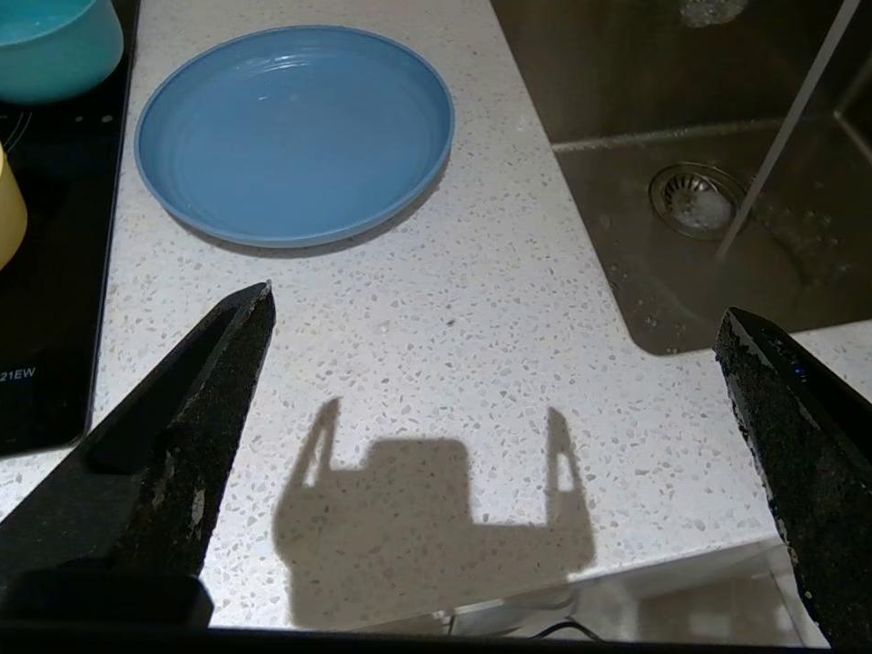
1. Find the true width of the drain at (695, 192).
About 102 mm.
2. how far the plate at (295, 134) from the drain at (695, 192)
About 509 mm.
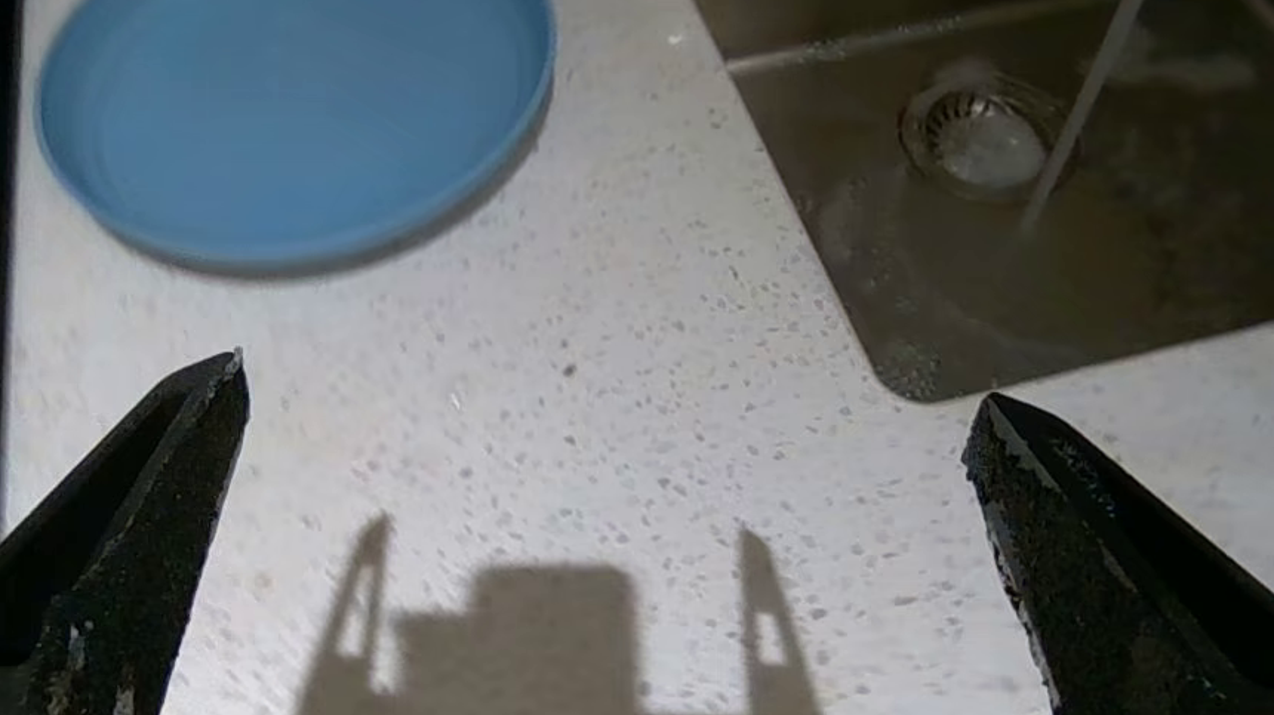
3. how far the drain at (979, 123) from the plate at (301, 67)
About 505 mm.
